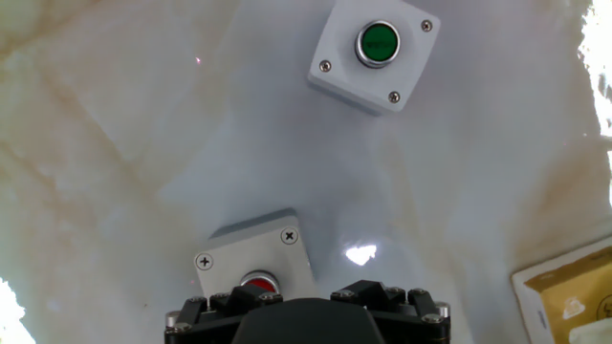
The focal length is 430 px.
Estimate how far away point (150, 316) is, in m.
0.384
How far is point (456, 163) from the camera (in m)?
0.384
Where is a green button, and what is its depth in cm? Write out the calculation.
Pixel: (379, 39)
Opposite edges: (380, 23), (380, 61)
Span in the image = 61 - 23 = 38 px
Real span ~ 2.5 cm
Distance from the camera = focal length * real span / span in the image = 430 * 2.5 / 38 = 28.3 cm
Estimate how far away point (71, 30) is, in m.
0.359
